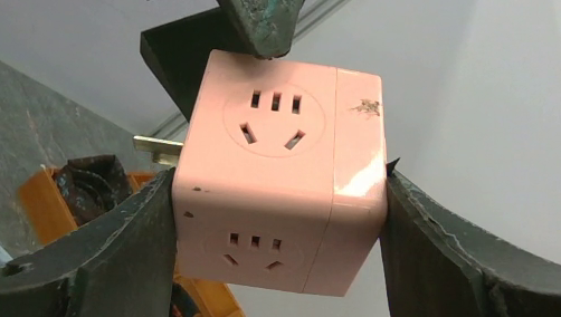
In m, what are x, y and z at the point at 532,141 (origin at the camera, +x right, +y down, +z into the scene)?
(0.383, -0.027, 0.726)

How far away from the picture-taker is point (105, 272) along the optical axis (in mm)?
84

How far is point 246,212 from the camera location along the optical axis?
5.21 inches

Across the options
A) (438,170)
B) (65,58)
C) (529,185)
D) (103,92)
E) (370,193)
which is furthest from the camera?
(103,92)

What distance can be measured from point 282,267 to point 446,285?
74 millimetres

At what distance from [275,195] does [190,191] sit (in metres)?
0.02

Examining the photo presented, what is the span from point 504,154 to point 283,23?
2.242 ft

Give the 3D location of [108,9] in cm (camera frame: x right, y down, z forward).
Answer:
(-28.8, -25.1, 79.7)

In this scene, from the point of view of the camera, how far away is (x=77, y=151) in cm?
73.5

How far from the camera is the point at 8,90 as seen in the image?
67.8 cm

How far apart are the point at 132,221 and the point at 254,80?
6.7cm

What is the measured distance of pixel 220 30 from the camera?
9.81 inches

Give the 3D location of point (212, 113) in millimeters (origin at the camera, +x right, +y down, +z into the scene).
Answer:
(-20, -14, 143)

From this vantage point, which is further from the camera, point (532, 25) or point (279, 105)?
point (532, 25)

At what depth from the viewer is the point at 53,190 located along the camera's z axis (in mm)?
559

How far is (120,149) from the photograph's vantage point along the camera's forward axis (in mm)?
848

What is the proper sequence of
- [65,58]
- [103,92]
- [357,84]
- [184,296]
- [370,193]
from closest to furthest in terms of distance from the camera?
1. [370,193]
2. [357,84]
3. [184,296]
4. [65,58]
5. [103,92]

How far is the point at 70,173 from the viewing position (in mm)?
579

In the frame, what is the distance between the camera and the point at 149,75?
0.94 meters

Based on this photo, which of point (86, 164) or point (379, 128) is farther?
point (86, 164)

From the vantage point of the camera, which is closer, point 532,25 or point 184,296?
point 184,296

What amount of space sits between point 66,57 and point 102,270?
33.44 inches

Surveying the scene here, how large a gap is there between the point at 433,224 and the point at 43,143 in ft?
2.23
